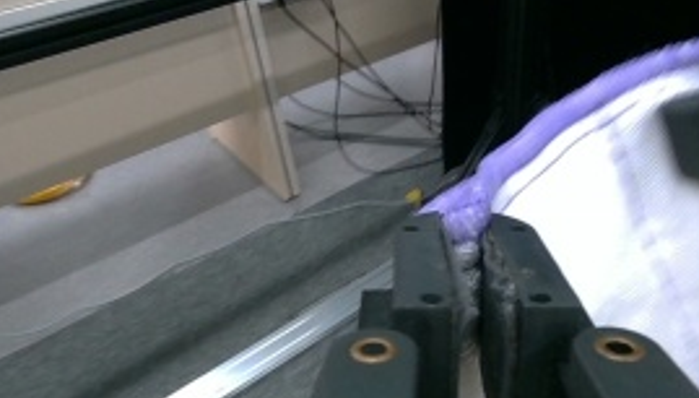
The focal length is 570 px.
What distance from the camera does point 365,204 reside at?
1.674m

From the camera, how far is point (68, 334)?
1420 mm

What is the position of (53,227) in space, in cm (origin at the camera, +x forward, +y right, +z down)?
(178.4, -87.2, 8.8)

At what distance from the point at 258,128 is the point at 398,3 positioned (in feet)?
1.759

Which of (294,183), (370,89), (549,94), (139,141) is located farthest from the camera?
(370,89)

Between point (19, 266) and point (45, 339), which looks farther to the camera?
point (19, 266)

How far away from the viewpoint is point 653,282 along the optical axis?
0.443ft

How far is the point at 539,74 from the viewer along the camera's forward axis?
1.289 metres

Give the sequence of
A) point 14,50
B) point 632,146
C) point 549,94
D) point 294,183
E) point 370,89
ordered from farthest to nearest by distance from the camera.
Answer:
point 370,89, point 294,183, point 549,94, point 14,50, point 632,146

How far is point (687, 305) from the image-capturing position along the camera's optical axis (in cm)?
13.7

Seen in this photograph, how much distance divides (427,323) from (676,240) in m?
0.099

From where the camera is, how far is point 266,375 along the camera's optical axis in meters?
1.238

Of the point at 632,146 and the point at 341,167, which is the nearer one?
the point at 632,146

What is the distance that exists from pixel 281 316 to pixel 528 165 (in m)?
1.293

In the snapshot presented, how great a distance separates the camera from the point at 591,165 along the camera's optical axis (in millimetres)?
133

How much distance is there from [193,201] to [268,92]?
47.5cm

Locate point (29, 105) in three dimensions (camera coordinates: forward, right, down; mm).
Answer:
(1276, -665, -195)

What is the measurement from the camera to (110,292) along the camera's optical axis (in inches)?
59.84

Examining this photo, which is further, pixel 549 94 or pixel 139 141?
pixel 139 141

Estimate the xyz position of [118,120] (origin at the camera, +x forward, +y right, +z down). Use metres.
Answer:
(1.389, -0.531, -0.180)

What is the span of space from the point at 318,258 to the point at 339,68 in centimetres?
54.4

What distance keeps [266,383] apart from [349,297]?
10.96 inches

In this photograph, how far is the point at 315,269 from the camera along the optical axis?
1.485m
